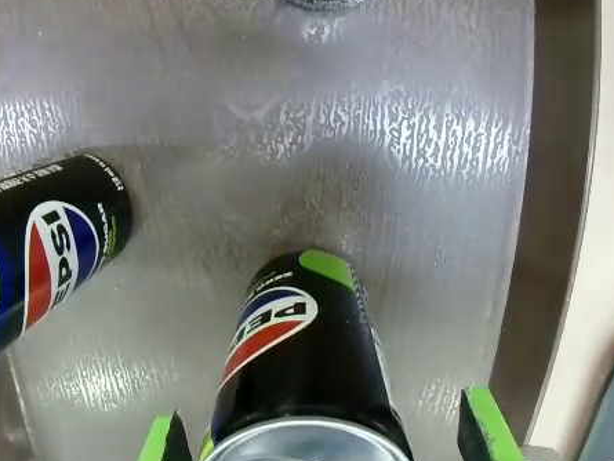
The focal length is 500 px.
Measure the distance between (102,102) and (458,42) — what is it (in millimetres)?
146

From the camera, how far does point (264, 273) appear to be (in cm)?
19.6

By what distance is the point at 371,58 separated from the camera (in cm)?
18.7

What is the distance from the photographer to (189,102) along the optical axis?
19.3cm

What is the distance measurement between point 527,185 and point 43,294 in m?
0.187

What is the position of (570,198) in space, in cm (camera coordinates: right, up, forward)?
(10.5, 1.5, 18.1)

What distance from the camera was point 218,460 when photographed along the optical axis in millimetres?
100

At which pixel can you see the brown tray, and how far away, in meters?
[529, 202], 0.198 meters

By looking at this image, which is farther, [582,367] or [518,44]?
[582,367]

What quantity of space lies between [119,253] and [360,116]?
112 millimetres

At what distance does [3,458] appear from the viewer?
232mm

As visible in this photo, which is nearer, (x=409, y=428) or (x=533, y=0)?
(x=533, y=0)

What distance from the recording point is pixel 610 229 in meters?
0.206

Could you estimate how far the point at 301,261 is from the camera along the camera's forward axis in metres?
0.193

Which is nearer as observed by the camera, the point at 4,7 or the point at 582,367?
the point at 4,7

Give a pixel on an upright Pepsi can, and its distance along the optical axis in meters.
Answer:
(301, 360), 0.121 meters

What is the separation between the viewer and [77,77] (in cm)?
19.0

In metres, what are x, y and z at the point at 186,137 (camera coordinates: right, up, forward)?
(-0.048, 0.038, 0.196)

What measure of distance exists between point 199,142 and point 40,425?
0.614ft
